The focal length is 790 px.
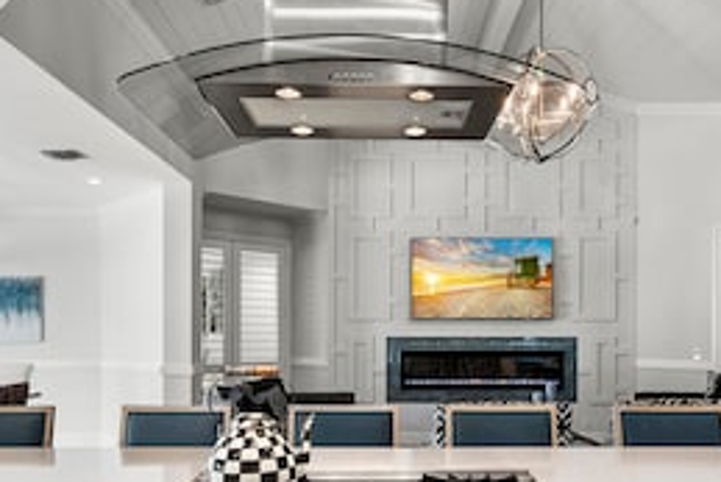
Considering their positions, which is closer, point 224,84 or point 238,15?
point 224,84

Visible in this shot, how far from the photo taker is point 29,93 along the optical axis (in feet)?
12.6

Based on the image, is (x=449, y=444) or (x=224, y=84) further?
(x=449, y=444)

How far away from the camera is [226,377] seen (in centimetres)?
682

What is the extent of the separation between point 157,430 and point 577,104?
9.11 ft

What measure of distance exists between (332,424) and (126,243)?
4.90 m

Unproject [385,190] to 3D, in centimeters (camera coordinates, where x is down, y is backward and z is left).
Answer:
(-45, -779, -23)

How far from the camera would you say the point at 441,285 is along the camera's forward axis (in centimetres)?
760

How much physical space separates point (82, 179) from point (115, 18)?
102 inches

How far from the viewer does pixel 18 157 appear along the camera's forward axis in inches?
209

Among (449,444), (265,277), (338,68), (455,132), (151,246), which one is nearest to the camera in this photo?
(338,68)

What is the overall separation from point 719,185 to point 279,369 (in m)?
4.36

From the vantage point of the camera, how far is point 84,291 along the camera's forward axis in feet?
25.2

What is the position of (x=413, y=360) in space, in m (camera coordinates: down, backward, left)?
(1.18, -7.52, -0.50)

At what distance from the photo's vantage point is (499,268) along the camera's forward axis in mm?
7593

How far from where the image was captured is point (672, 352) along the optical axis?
725 cm

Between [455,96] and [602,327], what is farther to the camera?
[602,327]

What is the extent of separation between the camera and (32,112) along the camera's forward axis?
13.7 ft

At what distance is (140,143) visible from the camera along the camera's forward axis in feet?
16.1

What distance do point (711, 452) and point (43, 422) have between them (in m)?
2.12

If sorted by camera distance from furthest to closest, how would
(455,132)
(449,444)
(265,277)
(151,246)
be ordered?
(265,277)
(151,246)
(449,444)
(455,132)

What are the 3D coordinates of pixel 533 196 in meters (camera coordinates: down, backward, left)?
(-0.39, -7.73, -1.64)

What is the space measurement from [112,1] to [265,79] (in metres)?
2.46
